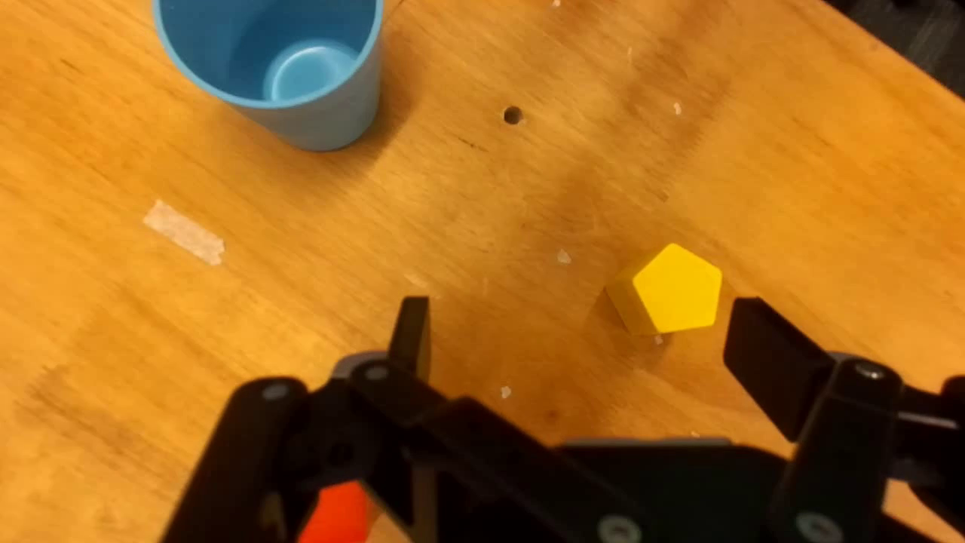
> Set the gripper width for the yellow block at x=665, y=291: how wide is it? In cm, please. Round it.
4
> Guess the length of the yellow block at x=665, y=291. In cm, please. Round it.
5
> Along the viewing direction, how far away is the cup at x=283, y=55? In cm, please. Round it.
28
